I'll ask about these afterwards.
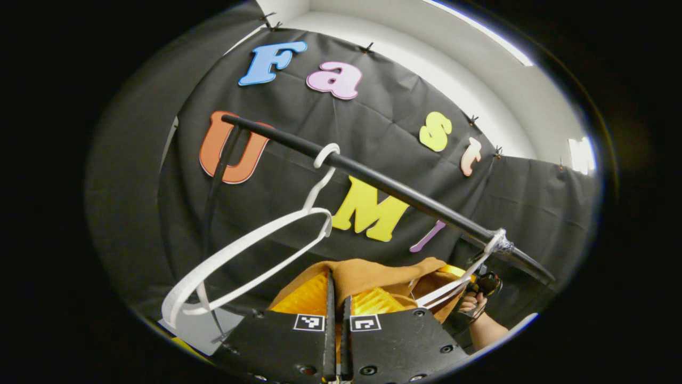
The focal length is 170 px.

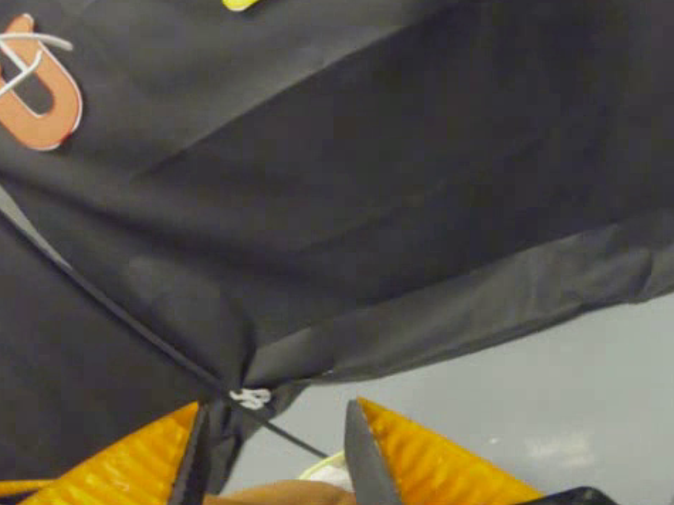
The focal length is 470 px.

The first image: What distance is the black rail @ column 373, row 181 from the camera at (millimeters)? approx. 161 mm
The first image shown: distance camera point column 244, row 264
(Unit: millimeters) approx. 658 mm
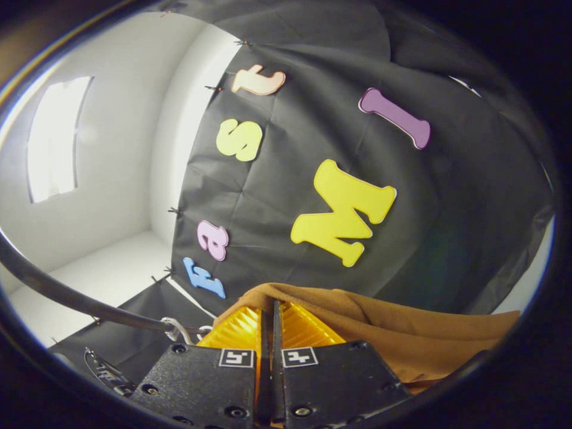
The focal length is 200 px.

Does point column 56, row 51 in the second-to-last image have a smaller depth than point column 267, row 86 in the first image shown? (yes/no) no
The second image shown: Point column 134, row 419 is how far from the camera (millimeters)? approx. 1200 mm
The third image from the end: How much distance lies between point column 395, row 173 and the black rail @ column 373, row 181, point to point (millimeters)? approx. 540 mm
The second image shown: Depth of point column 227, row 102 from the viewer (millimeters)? approx. 751 mm
